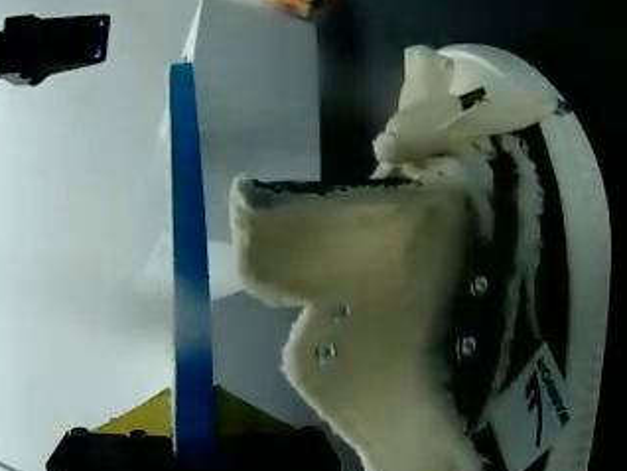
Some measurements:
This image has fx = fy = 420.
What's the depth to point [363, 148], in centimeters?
34.5 centimeters
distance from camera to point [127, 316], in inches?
56.2 inches
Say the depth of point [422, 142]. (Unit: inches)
5.5 inches
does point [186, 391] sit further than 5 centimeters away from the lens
yes
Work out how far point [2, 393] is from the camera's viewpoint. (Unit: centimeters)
115.7 centimeters
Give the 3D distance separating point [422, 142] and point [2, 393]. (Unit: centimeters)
167.1 centimeters
